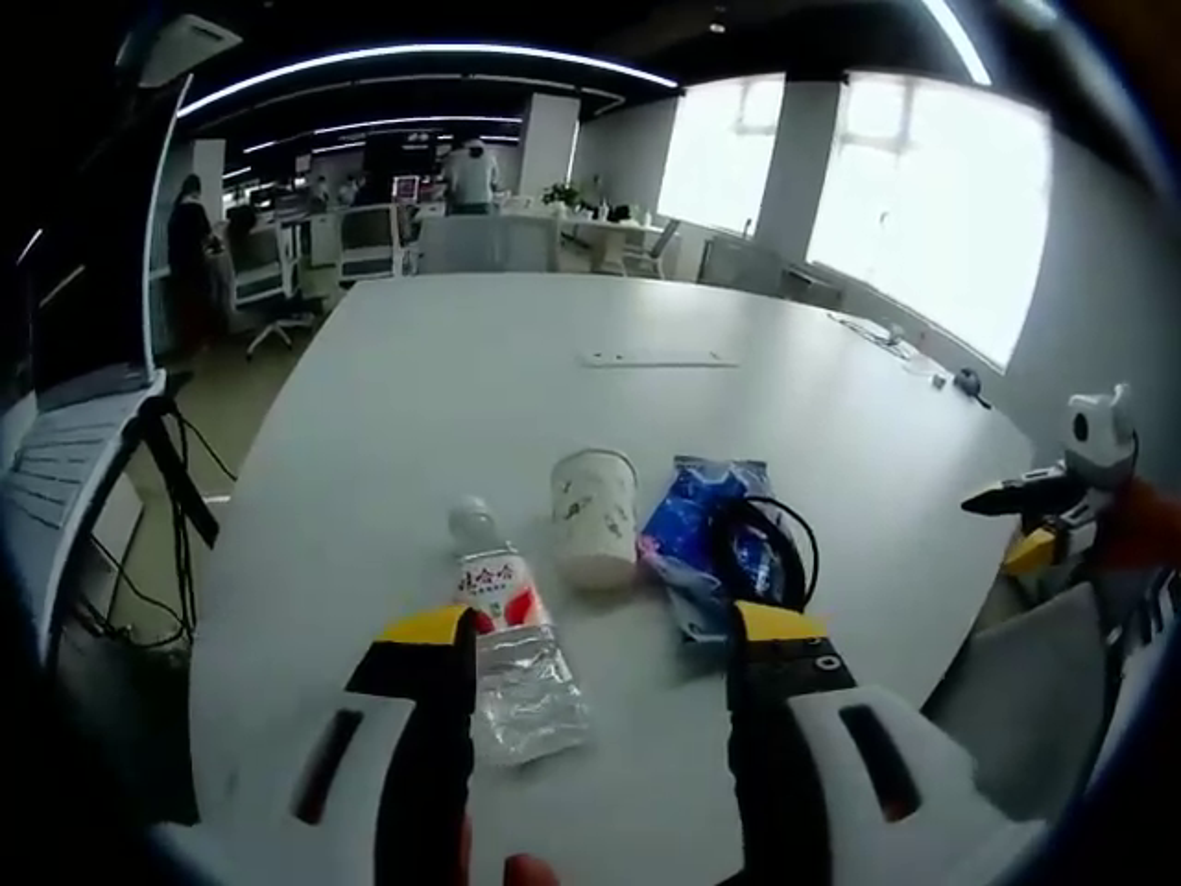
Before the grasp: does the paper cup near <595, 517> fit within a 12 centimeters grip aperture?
Yes
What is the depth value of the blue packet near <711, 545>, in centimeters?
Around 25.3 centimeters
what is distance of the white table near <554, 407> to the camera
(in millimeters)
Around 452 millimeters
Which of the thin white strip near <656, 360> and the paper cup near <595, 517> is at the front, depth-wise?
The paper cup
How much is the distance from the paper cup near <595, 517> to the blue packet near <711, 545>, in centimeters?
Around 8.3 centimeters
